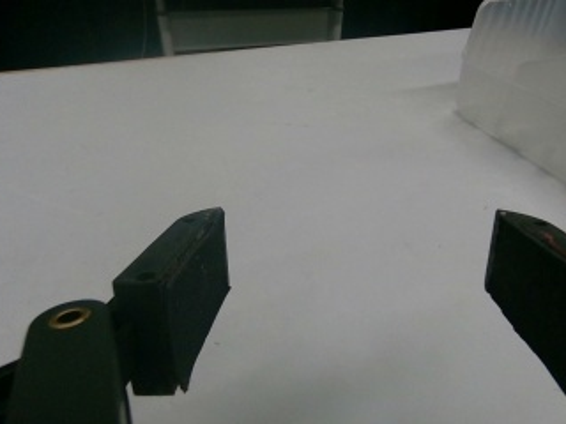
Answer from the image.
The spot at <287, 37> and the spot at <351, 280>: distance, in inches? approx. 65.2 inches
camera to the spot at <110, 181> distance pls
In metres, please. approx. 0.259 metres
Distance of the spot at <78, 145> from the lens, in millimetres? approx. 289 millimetres
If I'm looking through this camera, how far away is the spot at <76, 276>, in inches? approx. 7.9 inches
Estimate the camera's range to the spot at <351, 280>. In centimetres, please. approx. 19.8 centimetres
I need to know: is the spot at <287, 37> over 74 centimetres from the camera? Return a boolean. true
